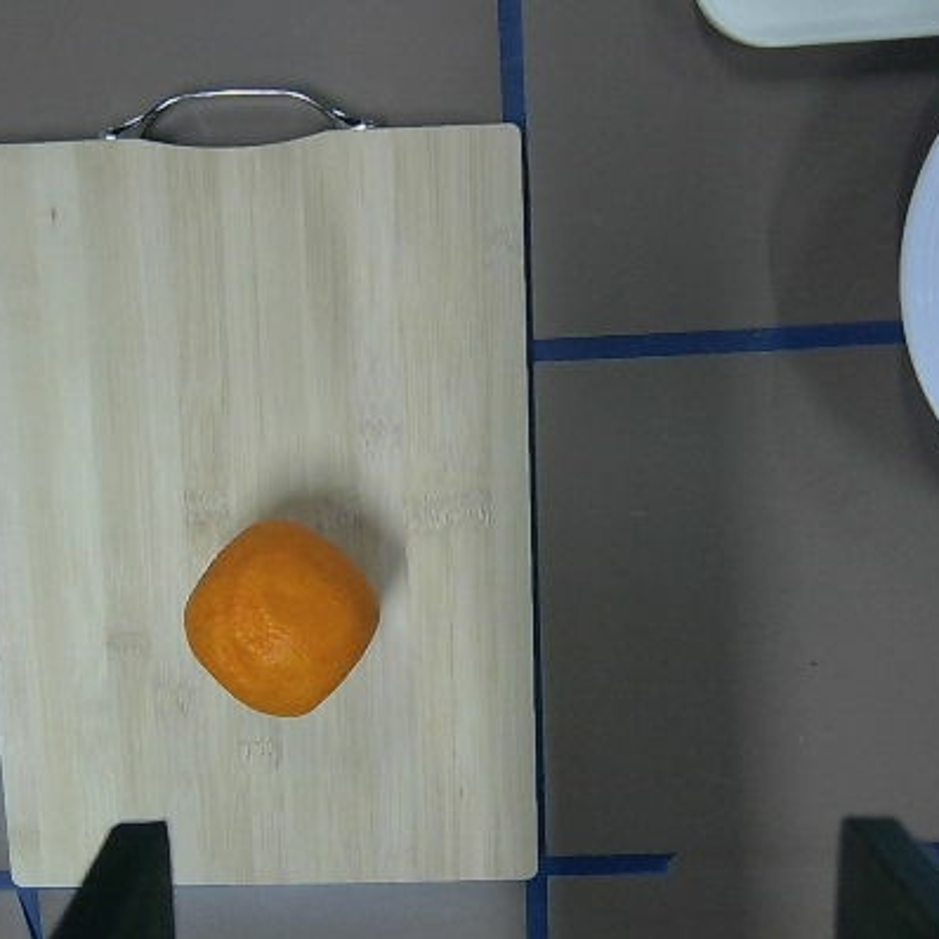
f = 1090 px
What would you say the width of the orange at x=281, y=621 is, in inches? about 2.7 in
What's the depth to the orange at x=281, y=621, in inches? about 16.4 in
